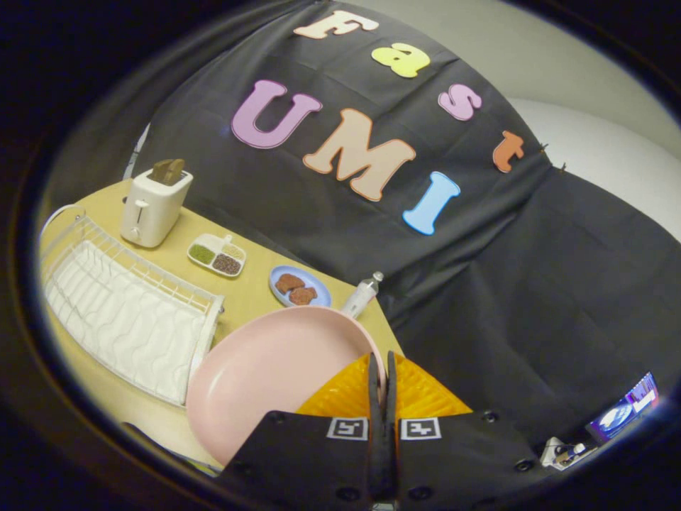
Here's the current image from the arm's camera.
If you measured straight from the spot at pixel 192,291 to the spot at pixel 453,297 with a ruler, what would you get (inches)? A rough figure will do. Around 44 in.
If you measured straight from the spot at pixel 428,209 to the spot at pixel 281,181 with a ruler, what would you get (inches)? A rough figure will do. Around 24 in.
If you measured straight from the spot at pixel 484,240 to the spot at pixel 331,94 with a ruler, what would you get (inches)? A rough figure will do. Around 41 in.
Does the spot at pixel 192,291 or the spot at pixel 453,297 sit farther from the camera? the spot at pixel 453,297
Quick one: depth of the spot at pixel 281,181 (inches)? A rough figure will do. 32 in or so.
